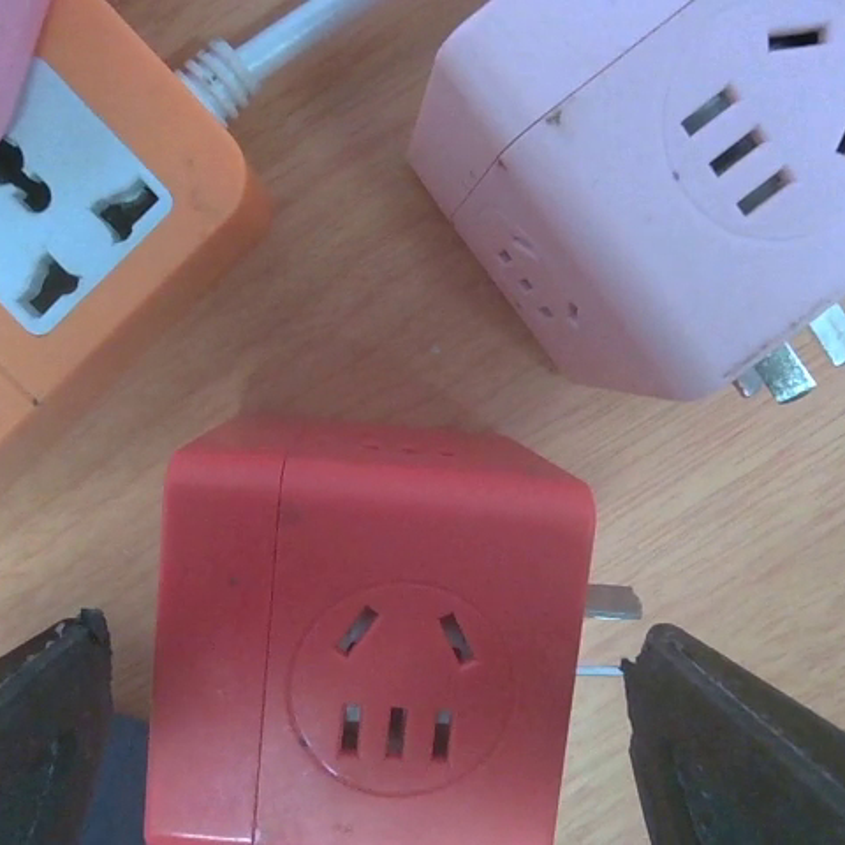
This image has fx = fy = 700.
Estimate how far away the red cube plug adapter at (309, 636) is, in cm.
9.5
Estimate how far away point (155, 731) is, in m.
0.095
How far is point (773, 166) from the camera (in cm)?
8.8
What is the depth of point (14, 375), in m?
0.118
